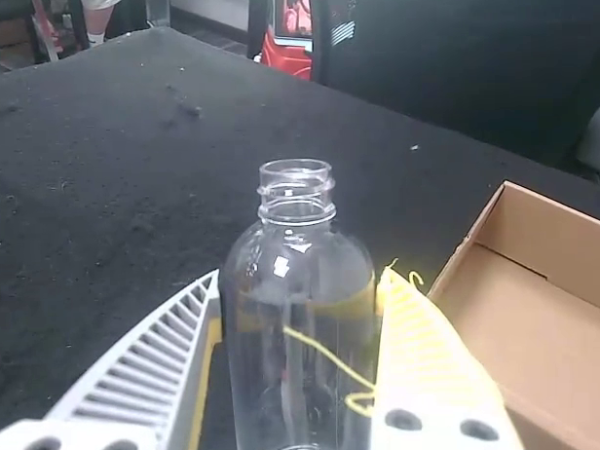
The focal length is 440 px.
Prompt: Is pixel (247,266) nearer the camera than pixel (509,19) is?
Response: yes

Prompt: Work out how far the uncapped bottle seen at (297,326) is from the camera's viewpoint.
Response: 0.110 meters

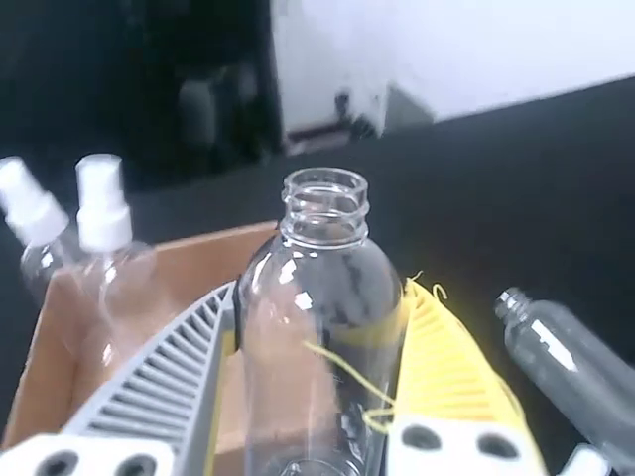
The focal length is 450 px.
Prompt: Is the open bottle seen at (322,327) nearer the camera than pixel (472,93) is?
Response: yes

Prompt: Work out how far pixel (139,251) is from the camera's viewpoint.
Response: 0.250 meters

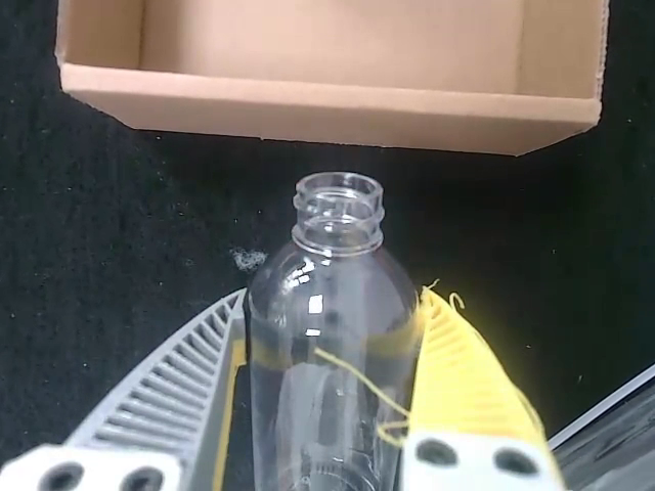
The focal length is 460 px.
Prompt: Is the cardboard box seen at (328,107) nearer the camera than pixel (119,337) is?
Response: yes

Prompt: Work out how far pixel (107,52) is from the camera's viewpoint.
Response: 0.163 meters

